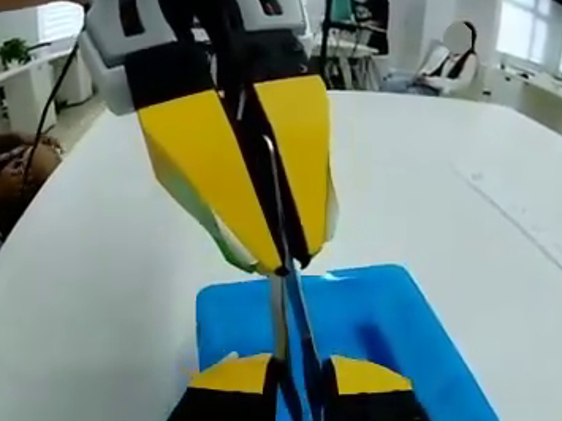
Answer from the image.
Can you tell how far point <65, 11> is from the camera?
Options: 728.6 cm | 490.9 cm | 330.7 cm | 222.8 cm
330.7 cm
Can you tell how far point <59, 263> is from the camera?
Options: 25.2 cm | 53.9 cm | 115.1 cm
25.2 cm
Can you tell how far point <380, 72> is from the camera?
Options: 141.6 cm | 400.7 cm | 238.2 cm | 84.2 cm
238.2 cm
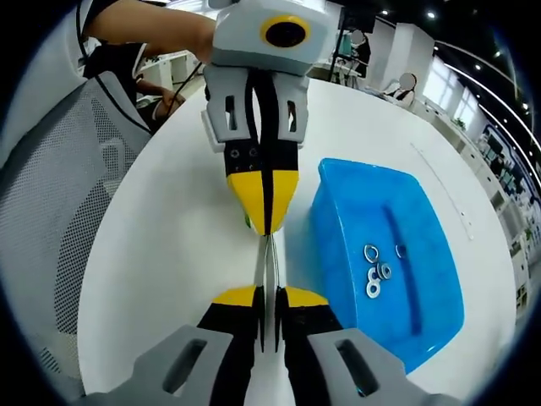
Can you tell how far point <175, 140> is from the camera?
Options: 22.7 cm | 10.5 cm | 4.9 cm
22.7 cm
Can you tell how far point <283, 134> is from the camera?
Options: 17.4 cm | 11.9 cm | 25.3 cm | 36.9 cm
11.9 cm
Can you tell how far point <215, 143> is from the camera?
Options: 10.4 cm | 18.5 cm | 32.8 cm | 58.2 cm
10.4 cm
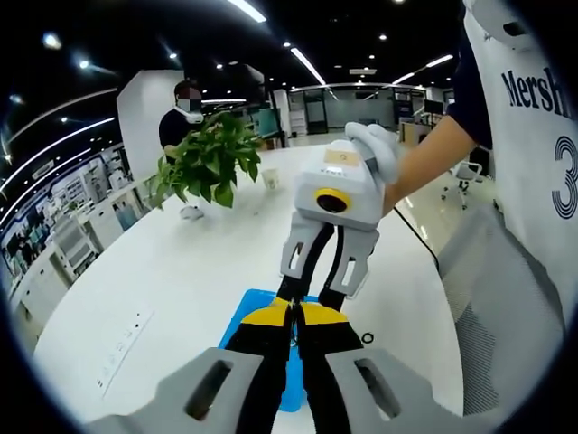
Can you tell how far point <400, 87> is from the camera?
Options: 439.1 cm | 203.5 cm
439.1 cm
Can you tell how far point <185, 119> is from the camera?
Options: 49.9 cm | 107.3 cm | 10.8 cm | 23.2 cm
107.3 cm
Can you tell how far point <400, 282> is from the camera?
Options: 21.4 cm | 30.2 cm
30.2 cm
